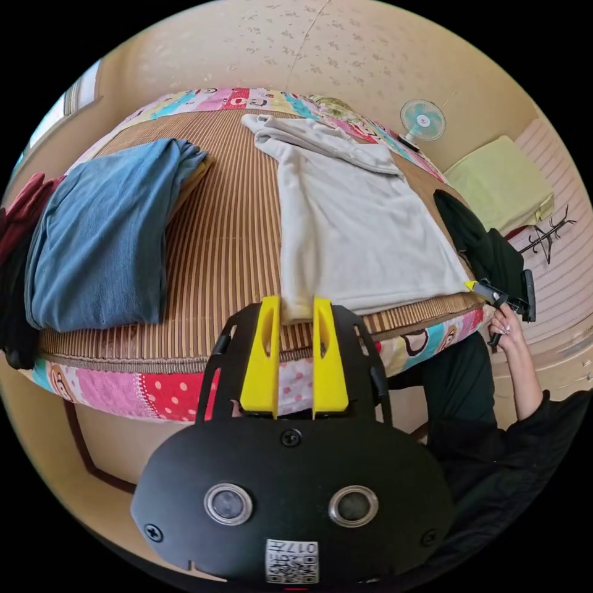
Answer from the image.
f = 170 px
Find the real distance, not the image one, between the spot at pixel (x=200, y=320) and the white shirt seen at (x=352, y=228). Answer in a sentence.
A straight line from the spot at pixel (x=200, y=320) to the white shirt seen at (x=352, y=228) would be 9.6 in long.
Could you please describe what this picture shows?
A fisheye view from a gripper shows garments laid out on a striped mat over a bed with colorful patterned bedding, while a person's hand holds another yellow-tipped tool at the right.
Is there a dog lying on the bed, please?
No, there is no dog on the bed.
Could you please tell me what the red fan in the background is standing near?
The fan is actually light blue-green rather than red, and it is near the far right corner of the bed.
What is the depth value of the spot at pixel (x=207, y=309)? Answer in a sentence.
The spot at pixel (x=207, y=309) appears at a camera distance of 6.3 in.
The spot at pixel (x=399, y=332) or the spot at pixel (x=200, y=320): which one is farther away from the camera? Answer in a sentence.
For the spot at pixel (x=399, y=332) versus the spot at pixel (x=200, y=320), the deeper object is the spot at pixel (x=399, y=332).
What is the distance between the camera and the white shirt seen at (x=352, y=228)? Answer in a sentence.
The estimated depth of the white shirt seen at (x=352, y=228) from the camera is 9.9 in.
